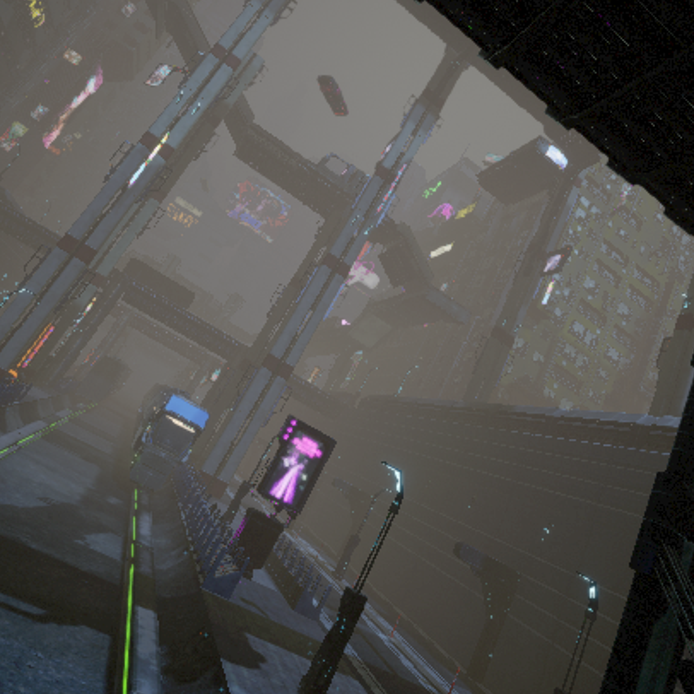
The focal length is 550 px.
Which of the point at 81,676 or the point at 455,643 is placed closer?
the point at 81,676

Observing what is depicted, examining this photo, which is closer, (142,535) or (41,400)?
(142,535)

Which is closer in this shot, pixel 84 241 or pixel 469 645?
pixel 469 645

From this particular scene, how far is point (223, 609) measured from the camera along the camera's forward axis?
56.3ft

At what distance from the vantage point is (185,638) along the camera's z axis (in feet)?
50.8

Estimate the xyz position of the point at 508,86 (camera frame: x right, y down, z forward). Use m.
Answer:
(14.58, -23.50, 46.26)

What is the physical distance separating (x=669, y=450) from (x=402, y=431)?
24140 millimetres

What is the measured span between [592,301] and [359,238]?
120 ft

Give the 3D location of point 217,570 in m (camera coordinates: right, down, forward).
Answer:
(-4.17, 7.22, 19.15)

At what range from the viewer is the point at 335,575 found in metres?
32.4

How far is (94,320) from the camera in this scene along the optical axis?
53083 mm

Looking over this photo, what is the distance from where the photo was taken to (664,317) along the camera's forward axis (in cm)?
6706

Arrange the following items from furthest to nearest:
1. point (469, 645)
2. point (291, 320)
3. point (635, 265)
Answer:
point (635, 265), point (291, 320), point (469, 645)

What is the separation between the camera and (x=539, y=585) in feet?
84.1

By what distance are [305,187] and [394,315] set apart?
2269 cm

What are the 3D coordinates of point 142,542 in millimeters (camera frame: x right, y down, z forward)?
(-7286, 6917, 21021)

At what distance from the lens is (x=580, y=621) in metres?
22.9

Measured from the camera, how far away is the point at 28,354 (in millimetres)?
39498

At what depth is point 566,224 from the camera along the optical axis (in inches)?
2466

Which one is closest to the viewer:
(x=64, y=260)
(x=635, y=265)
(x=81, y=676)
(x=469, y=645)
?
(x=81, y=676)

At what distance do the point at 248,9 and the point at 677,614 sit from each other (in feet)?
153

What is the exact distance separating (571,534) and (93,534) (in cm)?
2024

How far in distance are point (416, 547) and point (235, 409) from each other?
15222 millimetres
